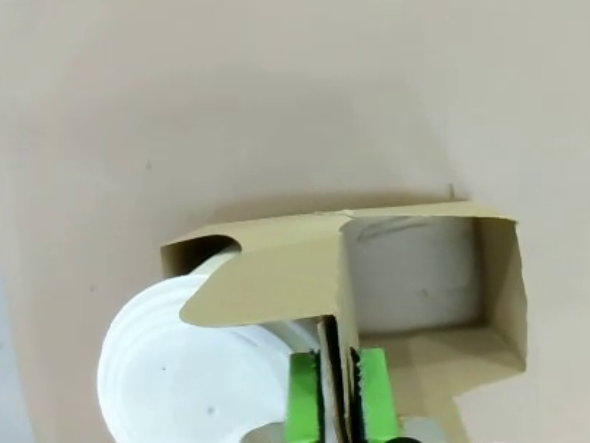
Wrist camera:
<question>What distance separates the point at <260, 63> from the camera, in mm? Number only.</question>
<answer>332</answer>
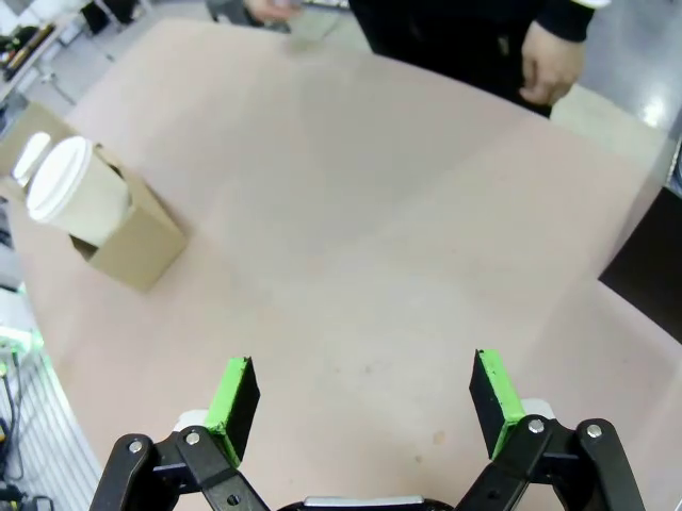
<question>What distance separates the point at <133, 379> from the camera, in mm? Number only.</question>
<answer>371</answer>
